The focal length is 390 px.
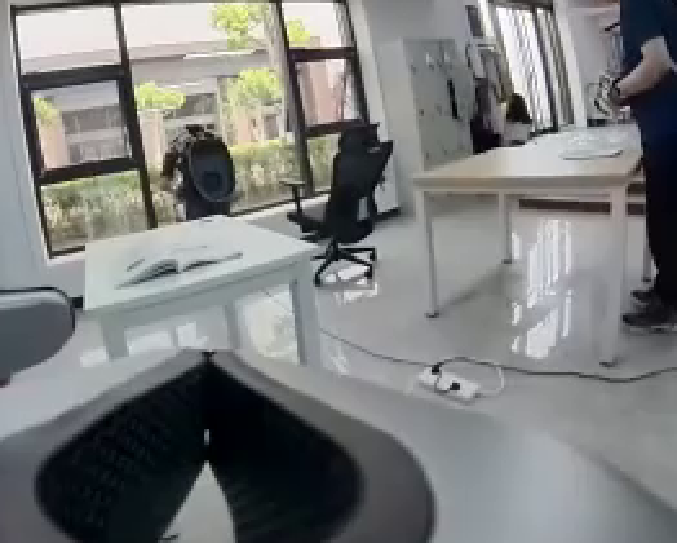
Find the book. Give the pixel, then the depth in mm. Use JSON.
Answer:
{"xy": [177, 262], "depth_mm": 943}

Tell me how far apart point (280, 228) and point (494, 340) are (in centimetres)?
228.8

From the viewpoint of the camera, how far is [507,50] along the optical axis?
208.21 inches

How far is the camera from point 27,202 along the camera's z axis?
2278 millimetres

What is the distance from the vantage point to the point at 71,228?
9.082 feet

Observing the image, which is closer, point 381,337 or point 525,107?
point 381,337

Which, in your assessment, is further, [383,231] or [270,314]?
[383,231]

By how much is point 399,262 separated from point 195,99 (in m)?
2.318

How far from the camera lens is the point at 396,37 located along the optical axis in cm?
408.6

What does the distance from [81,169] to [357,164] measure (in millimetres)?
2274

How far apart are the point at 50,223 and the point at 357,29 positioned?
386.8cm

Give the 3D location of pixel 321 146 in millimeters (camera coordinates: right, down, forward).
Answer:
(-142, -1343, 4123)

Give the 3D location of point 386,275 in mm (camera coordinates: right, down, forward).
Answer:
(340, 30, 2915)

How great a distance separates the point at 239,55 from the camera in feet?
10.967

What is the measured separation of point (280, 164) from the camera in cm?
389.4

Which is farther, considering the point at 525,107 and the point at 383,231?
the point at 525,107

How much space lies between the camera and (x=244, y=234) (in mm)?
1281

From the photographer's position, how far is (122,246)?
1.275 meters
